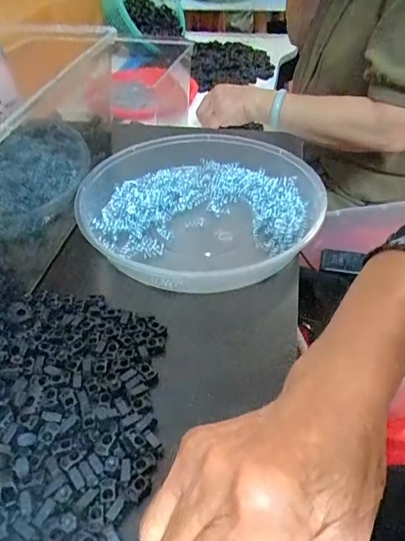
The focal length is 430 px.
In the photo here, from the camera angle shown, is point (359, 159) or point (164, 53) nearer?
point (359, 159)

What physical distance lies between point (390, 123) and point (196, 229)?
388 millimetres

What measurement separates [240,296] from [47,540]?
0.220 m

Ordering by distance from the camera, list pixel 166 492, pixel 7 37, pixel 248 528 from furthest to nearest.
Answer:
pixel 7 37 > pixel 166 492 > pixel 248 528

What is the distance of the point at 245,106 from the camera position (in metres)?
0.737

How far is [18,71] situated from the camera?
879 millimetres

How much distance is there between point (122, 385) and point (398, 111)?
0.562 metres

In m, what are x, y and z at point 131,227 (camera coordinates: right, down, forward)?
(-0.070, -0.042, 0.425)

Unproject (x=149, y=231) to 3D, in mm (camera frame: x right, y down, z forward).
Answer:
(-52, -38, 424)

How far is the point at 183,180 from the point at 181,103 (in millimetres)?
370

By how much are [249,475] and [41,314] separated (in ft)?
0.808

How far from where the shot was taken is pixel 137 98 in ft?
2.688

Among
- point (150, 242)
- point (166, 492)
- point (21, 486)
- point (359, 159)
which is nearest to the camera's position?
point (166, 492)

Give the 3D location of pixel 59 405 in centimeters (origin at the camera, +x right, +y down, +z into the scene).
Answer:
(-9.3, 8.8, 28.4)

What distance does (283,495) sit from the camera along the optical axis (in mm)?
147

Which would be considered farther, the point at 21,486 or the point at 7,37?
the point at 7,37

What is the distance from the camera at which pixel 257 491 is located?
0.482 feet

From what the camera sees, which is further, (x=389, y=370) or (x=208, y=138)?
(x=208, y=138)

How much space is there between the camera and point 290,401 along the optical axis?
19.4cm

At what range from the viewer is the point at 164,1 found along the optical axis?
45.70 inches

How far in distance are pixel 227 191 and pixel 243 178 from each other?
0.089 ft

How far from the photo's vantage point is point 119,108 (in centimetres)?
84.7

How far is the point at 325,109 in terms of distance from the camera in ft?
2.254
